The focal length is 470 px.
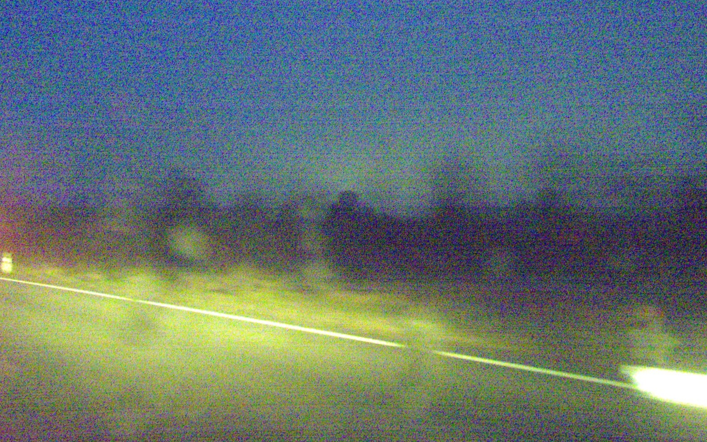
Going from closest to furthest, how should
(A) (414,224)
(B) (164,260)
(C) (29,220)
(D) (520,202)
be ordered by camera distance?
(D) (520,202) < (A) (414,224) < (B) (164,260) < (C) (29,220)

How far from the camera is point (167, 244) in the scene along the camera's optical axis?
19.5 metres

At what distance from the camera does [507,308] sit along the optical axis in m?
9.23

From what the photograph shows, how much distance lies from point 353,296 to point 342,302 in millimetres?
269

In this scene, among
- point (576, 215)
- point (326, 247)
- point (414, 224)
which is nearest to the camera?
point (576, 215)

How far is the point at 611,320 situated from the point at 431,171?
21.1 feet

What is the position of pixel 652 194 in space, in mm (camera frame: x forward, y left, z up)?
(9736, -6111, 518)

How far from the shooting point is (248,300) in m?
11.2

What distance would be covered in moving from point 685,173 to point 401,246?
6.94m

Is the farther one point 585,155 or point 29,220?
point 29,220

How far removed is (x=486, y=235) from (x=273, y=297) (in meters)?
5.65

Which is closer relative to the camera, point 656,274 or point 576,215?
point 656,274

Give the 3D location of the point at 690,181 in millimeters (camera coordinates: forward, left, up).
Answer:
(10960, -7736, 872)

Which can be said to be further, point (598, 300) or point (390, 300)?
point (390, 300)

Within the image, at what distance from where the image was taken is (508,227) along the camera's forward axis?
11.9m

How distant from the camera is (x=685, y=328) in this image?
21.8 feet

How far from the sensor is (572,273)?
9.96 m

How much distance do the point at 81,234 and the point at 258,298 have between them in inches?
719

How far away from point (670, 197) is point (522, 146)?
3.62m

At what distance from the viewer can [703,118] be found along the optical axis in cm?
1115

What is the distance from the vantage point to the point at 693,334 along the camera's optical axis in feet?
21.4

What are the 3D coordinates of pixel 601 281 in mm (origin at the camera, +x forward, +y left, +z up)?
(9335, -4902, -1162)

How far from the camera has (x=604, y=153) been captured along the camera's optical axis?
1168 centimetres
